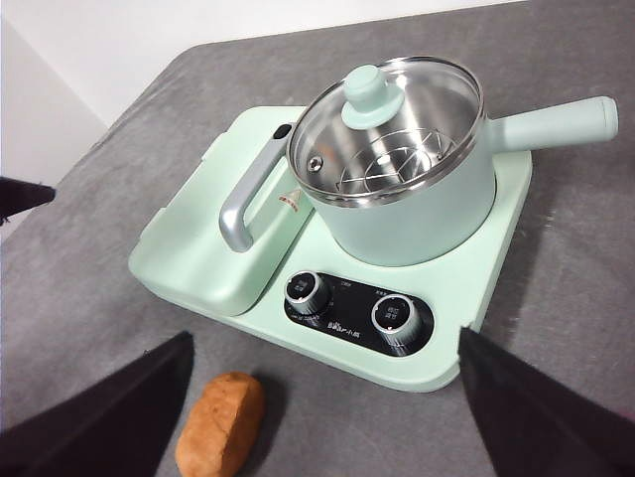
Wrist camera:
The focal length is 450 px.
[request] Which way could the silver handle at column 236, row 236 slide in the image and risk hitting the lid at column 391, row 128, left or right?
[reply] right
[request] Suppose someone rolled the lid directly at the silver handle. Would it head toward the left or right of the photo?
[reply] left
